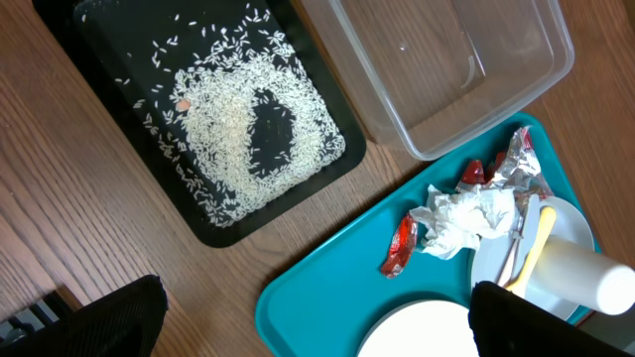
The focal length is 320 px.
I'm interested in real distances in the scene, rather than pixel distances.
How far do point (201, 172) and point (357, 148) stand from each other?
166 millimetres

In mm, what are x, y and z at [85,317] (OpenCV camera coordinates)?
(-48, 29, 66)

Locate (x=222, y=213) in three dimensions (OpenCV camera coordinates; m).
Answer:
(-0.099, 0.036, 0.335)

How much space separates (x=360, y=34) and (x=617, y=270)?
1.231ft

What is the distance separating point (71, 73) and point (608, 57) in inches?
24.69

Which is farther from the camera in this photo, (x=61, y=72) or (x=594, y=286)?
(x=594, y=286)

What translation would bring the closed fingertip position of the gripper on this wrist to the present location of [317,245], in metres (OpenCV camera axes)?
(-0.001, 0.041, 0.268)

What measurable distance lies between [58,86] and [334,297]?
0.350 meters

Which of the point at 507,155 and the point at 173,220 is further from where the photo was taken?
the point at 507,155

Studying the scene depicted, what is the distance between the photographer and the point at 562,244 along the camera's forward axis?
1.308 ft

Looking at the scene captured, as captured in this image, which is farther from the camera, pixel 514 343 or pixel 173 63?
pixel 173 63

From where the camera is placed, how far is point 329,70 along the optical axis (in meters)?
0.345

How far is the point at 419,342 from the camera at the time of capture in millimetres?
398

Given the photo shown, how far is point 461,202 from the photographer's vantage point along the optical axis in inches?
13.69

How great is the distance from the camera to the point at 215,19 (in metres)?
0.314

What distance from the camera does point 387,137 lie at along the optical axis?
34.1 cm

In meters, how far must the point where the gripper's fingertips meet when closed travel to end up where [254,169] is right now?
0.255

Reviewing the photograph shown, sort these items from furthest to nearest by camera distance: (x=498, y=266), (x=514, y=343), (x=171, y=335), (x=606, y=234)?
(x=606, y=234) > (x=498, y=266) > (x=171, y=335) > (x=514, y=343)

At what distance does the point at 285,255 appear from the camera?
357mm

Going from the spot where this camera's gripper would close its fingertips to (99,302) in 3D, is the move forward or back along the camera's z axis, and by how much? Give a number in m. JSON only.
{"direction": "back", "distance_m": 0.023}

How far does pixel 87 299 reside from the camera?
320 mm

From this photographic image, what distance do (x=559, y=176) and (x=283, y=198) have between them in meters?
0.349

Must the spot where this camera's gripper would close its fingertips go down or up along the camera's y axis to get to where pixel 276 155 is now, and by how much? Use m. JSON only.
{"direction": "up", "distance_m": 0.059}

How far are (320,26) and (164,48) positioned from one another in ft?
0.509

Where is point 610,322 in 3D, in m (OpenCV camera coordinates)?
(0.401, 0.197, 0.439)

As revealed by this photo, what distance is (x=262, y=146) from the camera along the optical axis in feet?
1.104

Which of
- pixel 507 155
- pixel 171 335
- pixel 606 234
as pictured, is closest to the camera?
pixel 171 335
